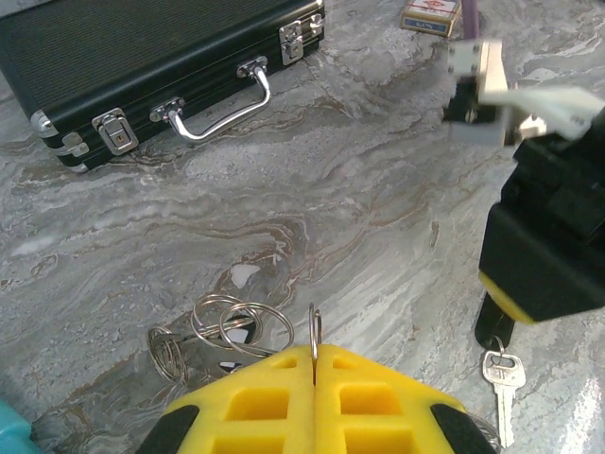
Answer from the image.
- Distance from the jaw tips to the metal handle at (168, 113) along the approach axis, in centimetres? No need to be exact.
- Around 28 centimetres to go.
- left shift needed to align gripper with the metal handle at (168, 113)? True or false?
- true
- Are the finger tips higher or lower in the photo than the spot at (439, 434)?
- In the photo, the finger tips appear higher than the spot at (439, 434).
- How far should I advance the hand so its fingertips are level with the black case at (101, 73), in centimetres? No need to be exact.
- 27 centimetres in the pointing direction.
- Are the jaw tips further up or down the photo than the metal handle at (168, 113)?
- The jaw tips are further down in the photo.
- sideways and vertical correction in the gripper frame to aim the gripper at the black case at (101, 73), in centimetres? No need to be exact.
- You'd move 18 centimetres to the left and 6 centimetres up.
